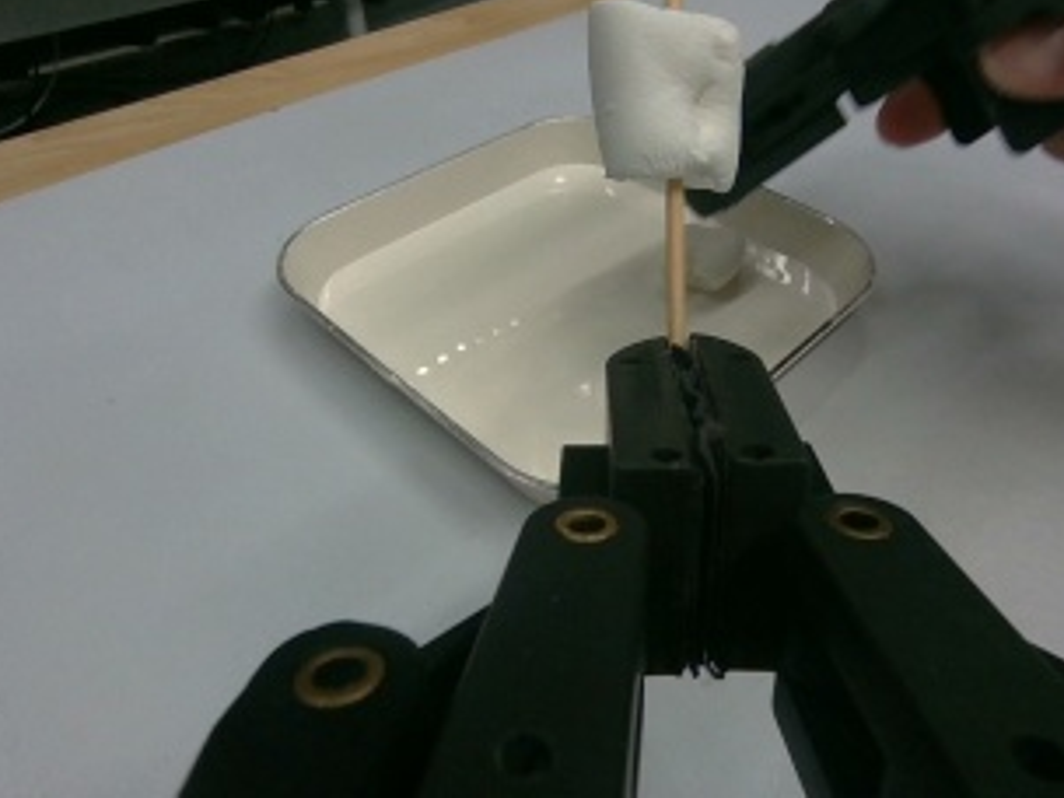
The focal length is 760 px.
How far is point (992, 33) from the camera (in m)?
0.14
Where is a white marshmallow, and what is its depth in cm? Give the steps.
Location: (663, 54)
Edge pixels: (658, 176), (668, 12)
Size in pixels = sqrt((668 - 658)**2 + (176 - 12)**2) = 164 px
Physical size ~ 2.4 cm
Depth = focal length * physical size / size in pixels = 760 * 2.4 / 164 = 11.1 cm
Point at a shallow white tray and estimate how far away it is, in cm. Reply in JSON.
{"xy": [477, 274], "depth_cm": 26.0}
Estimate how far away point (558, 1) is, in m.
0.49
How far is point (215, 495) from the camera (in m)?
0.20
